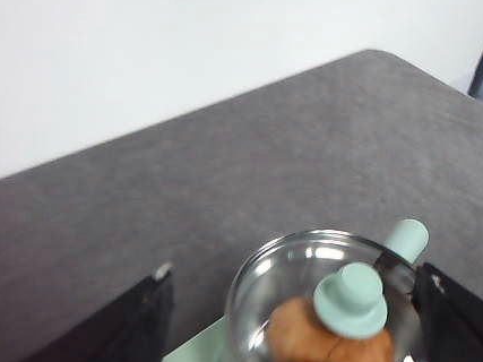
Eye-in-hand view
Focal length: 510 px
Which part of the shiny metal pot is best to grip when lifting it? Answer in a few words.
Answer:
its side handles
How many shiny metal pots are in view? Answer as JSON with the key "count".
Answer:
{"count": 1}
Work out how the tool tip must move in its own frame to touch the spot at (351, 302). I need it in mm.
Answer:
Right by 34 millimeters / down by 126 millimeters / forward by 165 millimeters.
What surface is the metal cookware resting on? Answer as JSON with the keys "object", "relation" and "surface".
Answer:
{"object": "metal cookware", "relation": "on", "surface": "dark grey tabletop"}
